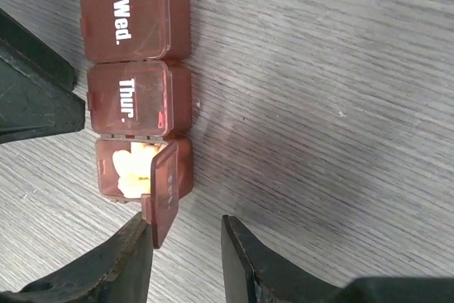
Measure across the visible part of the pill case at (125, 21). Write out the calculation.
Real size ~ 4.3 cm
Edge pixels: (81, 23), (189, 19)
Apparent size = sqrt((189 - 81)**2 + (23 - 19)**2) = 108 px
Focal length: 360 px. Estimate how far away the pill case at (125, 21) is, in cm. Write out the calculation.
Distance = focal length * real size / apparent size = 360 * 4.3 / 108 = 14.3 cm
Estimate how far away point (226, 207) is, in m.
0.16
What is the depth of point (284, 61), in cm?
13.1
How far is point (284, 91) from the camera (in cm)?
13.4
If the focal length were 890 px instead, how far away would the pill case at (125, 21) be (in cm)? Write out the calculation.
Distance = focal length * real size / apparent size = 890 * 4.3 / 108 = 35.4 cm
